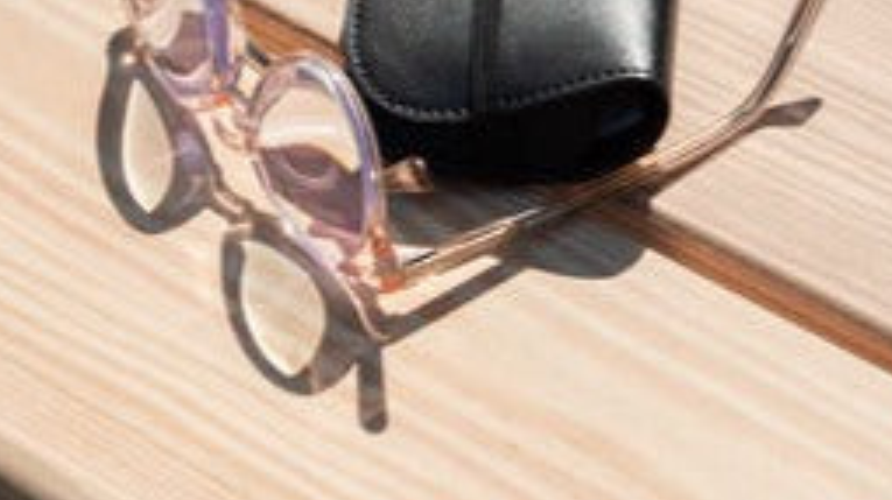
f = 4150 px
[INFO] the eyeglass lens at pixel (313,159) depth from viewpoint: 100 cm
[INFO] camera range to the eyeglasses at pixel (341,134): 99 cm
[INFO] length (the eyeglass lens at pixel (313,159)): 5 cm
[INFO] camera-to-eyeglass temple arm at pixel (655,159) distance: 102 cm
